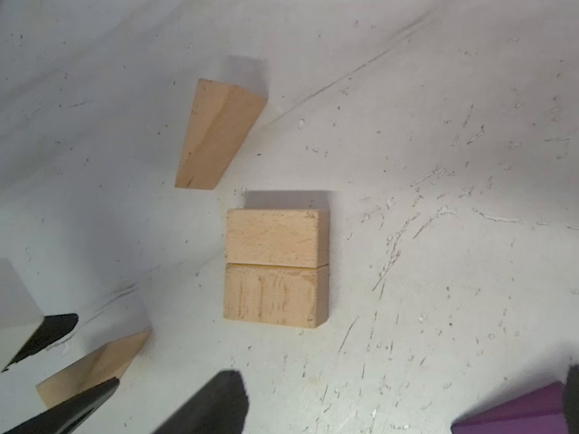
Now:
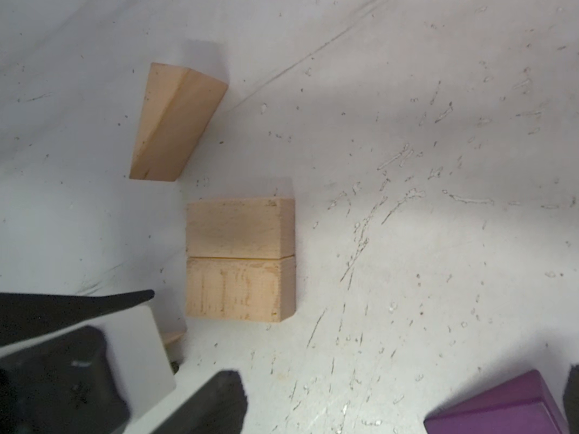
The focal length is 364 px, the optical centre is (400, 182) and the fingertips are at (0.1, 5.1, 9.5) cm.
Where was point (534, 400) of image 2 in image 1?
[558, 411]
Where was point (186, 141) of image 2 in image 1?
[226, 152]
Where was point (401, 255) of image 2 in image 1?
[432, 268]
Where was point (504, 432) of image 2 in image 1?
out of view
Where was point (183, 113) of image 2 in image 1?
[226, 126]
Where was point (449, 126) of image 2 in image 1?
[480, 148]
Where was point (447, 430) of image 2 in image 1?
out of view
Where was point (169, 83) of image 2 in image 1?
[216, 98]
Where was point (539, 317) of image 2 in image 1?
[564, 331]
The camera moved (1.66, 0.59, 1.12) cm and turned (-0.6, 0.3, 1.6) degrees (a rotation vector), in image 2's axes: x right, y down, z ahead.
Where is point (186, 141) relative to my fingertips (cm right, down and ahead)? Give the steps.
Match in image 1: (226, 152)
Lens distortion: small
Without the rotation = (226, 152) rotated by (0.6, -0.3, -1.6) degrees = (223, 153)
Parallax in x = 223 − 186 = 37 px
Pixels from centre = 223 − 400 = -177 px
Depth = (focal length × move right − pixels from centre × move ahead) / parallax = (364 × 1.66 − (-177) × 1.12) / 37 = (604.24 − (-198.24)) / 37 = 802.48 / 37 = 21.7 cm
Right of the camera ≈ -12.7 cm
Down from the camera ≈ -2.3 cm
Offset = (right, down, depth) − fingertips = (-12.7, -2.3, 21.7) − (0.1, 5.1, 9.5) = (-12.8, -7.4, 12.2) cm
Would closing now pinch that exact spot? no
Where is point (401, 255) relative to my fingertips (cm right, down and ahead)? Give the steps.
Match in image 1: (432, 268)
Lens distortion: small
Without the rotation = (432, 268) rotated by (0.6, -0.3, -1.6) degrees = (432, 263)
Parallax in x = 432 − 401 = 31 px
Pixels from centre = 432 − 400 = 32 px
Depth = (focal length × move right − pixels from centre × move ahead) / parallax = (364 × 1.66 − 32 × 1.12) / 31 = (604.24 − 35.84) / 31 = 568.4 / 31 = 18.3 cm
Right of the camera ≈ 0.1 cm
Down from the camera ≈ 3.4 cm
Offset = (right, down, depth) − fingertips = (0.1, 3.4, 18.3) − (0.1, 5.1, 9.5) = (0.0, -1.7, 8.8) cm
Would closing now pinch that exact spot? no
